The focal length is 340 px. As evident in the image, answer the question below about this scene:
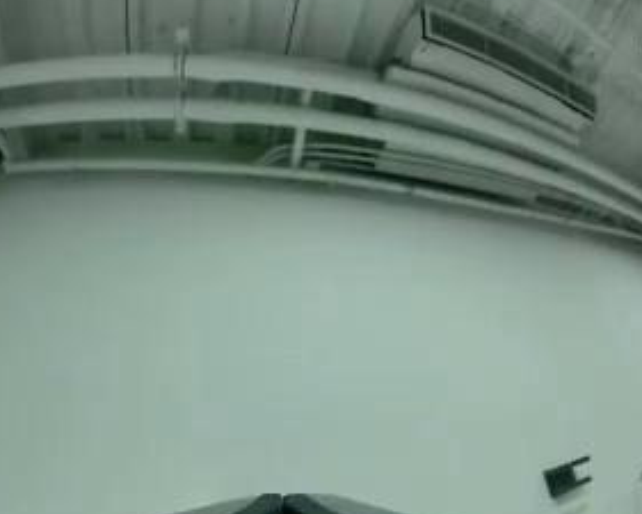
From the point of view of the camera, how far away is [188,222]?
4.305 feet

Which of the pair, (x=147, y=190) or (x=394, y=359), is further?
(x=147, y=190)

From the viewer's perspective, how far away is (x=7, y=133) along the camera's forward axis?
3.749 ft

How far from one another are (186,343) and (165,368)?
3.99 inches

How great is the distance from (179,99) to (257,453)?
1290 millimetres

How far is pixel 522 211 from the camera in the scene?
2.061 m

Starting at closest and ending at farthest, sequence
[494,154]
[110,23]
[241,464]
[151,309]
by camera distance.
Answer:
[241,464] < [151,309] < [110,23] < [494,154]

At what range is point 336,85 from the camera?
4.508 ft

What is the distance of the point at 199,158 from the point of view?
1.480 metres

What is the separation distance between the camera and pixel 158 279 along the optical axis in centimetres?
107.8

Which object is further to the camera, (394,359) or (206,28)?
(206,28)

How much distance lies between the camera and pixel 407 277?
143.4 cm

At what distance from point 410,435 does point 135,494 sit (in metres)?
0.778

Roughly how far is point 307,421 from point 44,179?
1.519 meters

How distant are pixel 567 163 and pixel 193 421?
7.620 ft

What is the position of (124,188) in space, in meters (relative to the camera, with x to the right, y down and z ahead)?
(-0.833, -0.325, 1.362)

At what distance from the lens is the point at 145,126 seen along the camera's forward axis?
1.614 m

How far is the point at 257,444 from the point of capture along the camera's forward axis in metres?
0.793

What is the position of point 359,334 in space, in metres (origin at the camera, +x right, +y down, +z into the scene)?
(0.136, 0.260, 1.156)

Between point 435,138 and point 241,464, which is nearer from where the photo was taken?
point 241,464

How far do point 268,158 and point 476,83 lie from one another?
3.466 ft

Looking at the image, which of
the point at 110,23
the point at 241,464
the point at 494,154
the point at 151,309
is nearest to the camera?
the point at 241,464

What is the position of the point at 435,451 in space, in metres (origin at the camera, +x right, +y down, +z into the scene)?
(0.359, 0.564, 0.917)
